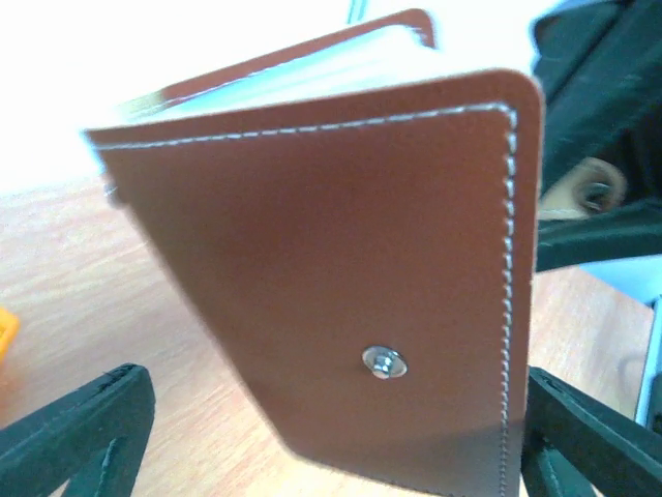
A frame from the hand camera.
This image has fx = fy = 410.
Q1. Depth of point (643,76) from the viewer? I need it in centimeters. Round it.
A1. 8

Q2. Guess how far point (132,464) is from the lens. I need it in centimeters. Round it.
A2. 9

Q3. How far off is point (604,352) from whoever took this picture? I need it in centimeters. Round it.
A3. 52

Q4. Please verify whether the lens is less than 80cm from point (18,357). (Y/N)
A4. Y

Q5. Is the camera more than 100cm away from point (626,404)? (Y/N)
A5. N

